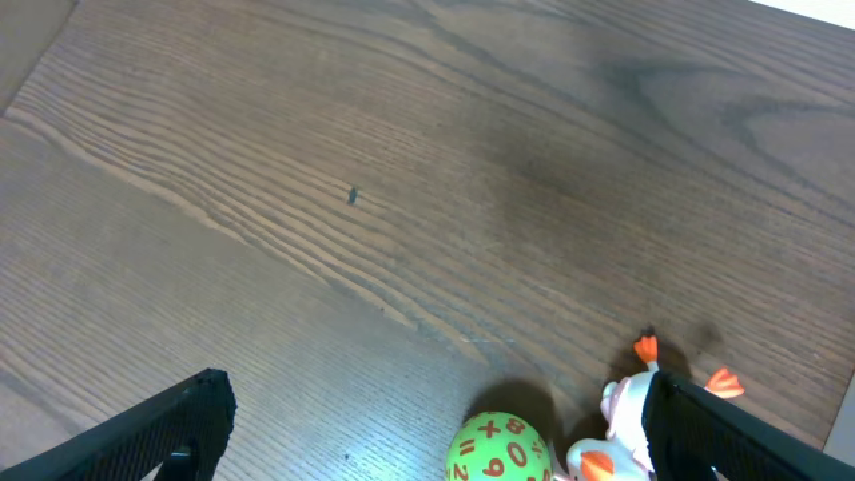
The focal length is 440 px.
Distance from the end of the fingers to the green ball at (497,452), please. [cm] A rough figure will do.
18

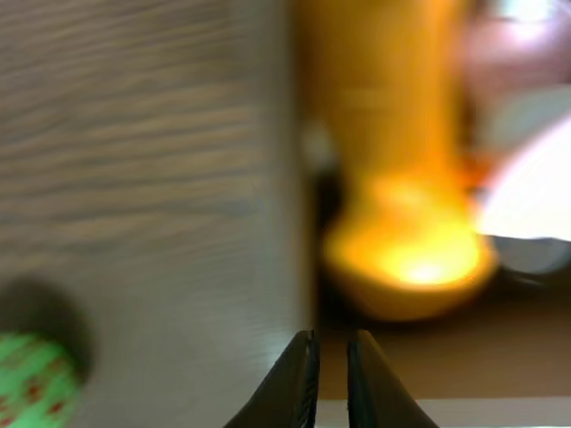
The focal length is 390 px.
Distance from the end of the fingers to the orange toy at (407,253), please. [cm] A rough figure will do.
6

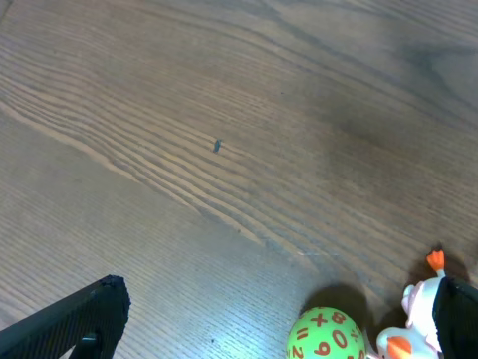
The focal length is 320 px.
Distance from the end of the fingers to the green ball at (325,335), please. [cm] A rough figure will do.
18

